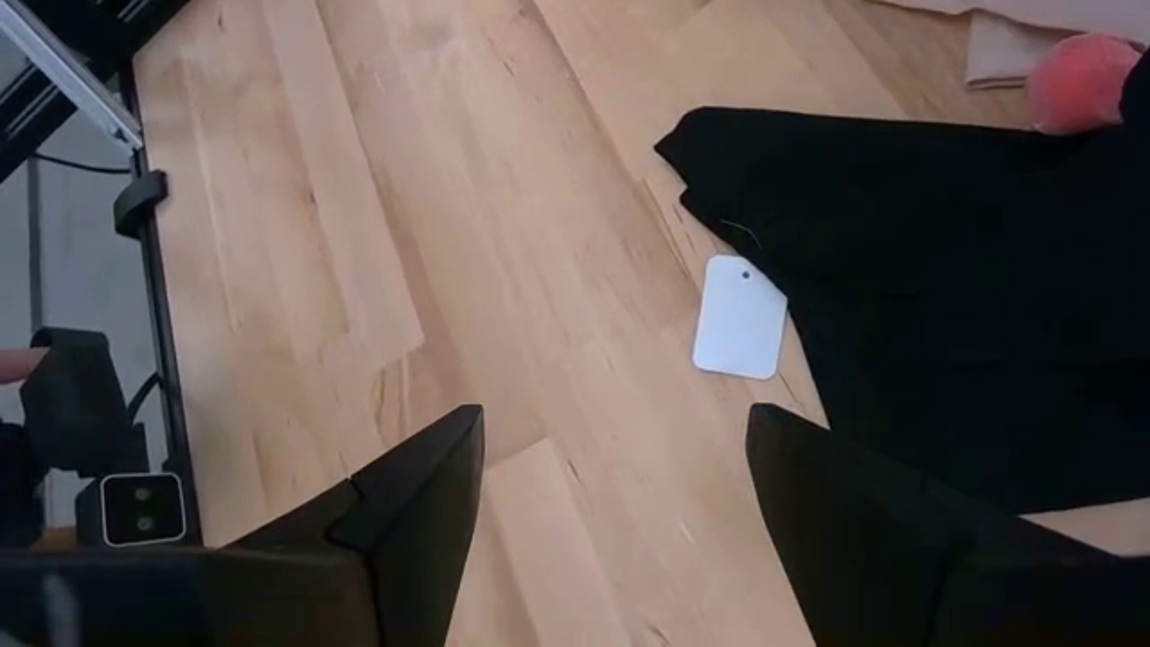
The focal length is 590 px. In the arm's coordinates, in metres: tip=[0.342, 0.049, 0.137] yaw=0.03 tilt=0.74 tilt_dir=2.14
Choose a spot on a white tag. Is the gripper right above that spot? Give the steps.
White tag: pixel (744, 302)
Spot straight below the gripper: (750, 458)
Error right in the image ~ 0.002 m
Error up in the image ~ 0.066 m
Image right, in the arm's axes = (cos(yaw), sin(yaw)) = (cos(0.03), sin(0.03)) = (1.000, 0.030)
Image up, in the arm's axes = (-sin(yaw), cos(yaw)) = (-0.030, 1.000)
Move = error right * image right + error up * image up = 0.002 * (1.000, 0.030) + 0.066 * (-0.030, 1.000) = (0.000, 0.066) m
Goal = tip + move = (0.342, 0.049) + (0.000, 0.066) = (0.342, 0.115) m
Distance to move = sqrt(0.000**2 + 0.066**2) = 0.066 m
Lined up (within 0.02 m)? 0.066 >= 0.02, so no
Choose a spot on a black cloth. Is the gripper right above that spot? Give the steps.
Black cloth: pixel (947, 239)
Spot straight below the gripper: (750, 458)
Error right in the image ~ 0.080 m
Error up in the image ~ 0.081 m
Image right, in the arm's axes = (cos(yaw), sin(yaw)) = (cos(0.03), sin(0.03)) = (1.000, 0.030)
Image up, in the arm's axes = (-sin(yaw), cos(yaw)) = (-0.030, 1.000)
Move = error right * image right + error up * image up = 0.080 * (1.000, 0.030) + 0.081 * (-0.030, 1.000) = (0.078, 0.083) m
Goal = tip + move = (0.342, 0.049) + (0.078, 0.083) = (0.420, 0.132) m
Distance to move = sqrt(0.078**2 + 0.083**2) = 0.114 m
Lined up (within 0.02 m)? 0.114 >= 0.02, so no
